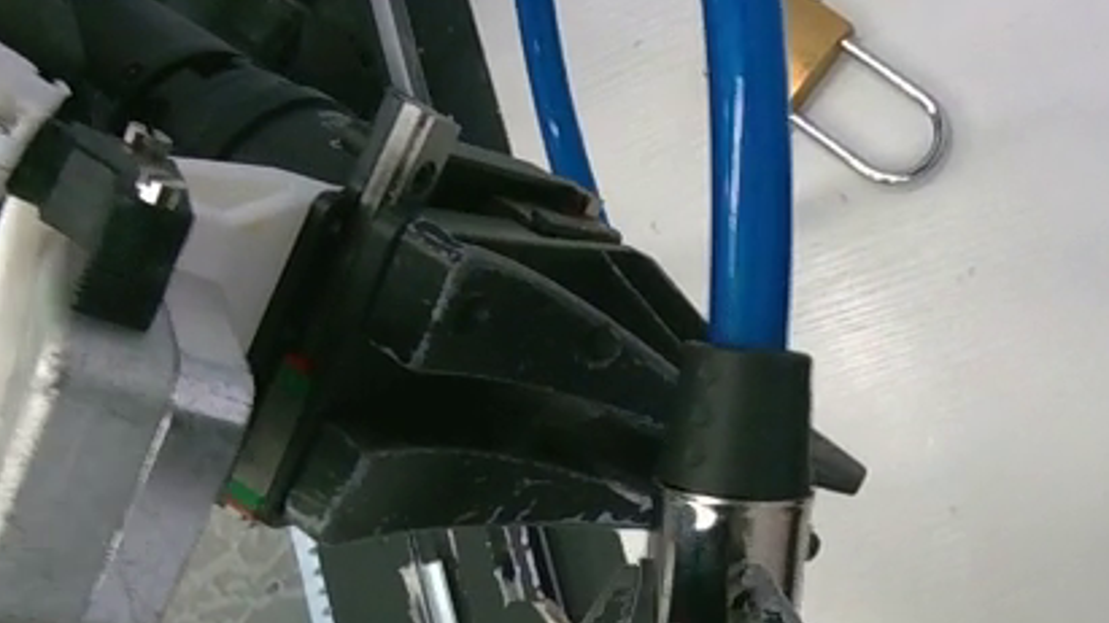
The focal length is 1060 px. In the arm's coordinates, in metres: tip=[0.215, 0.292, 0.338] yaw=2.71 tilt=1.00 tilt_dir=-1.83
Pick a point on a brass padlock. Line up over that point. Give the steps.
Brass padlock: at (818, 36)
Spot straight below the gripper: (702, 582)
Offset right in the picture ≈ -0.027 m, after correcting for the viewing angle (in raw pixels, the point is right of the landing spot)
Offset up in the picture ≈ 0.238 m
Picture right, in the arm's axes = (cos(yaw), sin(yaw)) = (cos(2.71), sin(2.71)) = (-0.908, 0.418)
Picture up, in the arm's axes = (-sin(yaw), cos(yaw)) = (-0.418, -0.908)
Move = offset right × picture right + offset up × picture up = -0.027 × (-0.908, 0.418) + 0.238 × (-0.418, -0.908) = (-0.075, -0.227) m
Target = tip + move = (0.215, 0.292) + (-0.075, -0.227) = (0.140, 0.065) m
Distance to move = √((-0.075)² + (-0.227)²) = 0.239 m
Lined up to begin with (within 0.02 m)? 0.239 ≥ 0.02, so no
